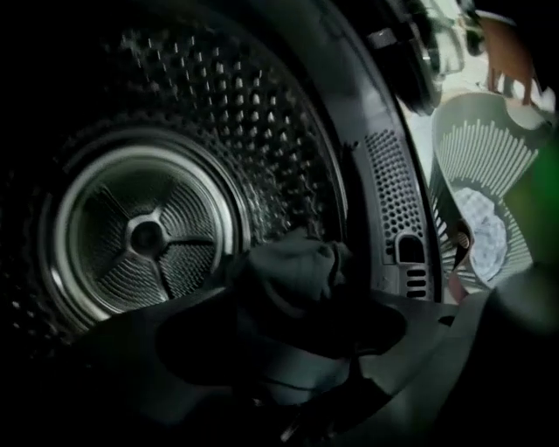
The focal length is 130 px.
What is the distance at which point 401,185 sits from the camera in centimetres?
9.5

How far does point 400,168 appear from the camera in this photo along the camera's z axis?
0.10 meters

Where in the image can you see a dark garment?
[287, 267]

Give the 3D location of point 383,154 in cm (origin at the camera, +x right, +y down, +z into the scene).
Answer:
(10.0, -6.8, 10.5)

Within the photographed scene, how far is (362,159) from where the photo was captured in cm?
11.7

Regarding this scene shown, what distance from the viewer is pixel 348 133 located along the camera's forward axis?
0.12 metres

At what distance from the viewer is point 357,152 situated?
12.1cm

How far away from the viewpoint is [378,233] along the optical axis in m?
0.10

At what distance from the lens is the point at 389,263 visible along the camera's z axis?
82mm

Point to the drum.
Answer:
(148, 235)

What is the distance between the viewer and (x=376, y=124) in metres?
0.10

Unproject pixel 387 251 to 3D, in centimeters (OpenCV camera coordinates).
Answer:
(8.1, 2.3, 8.6)
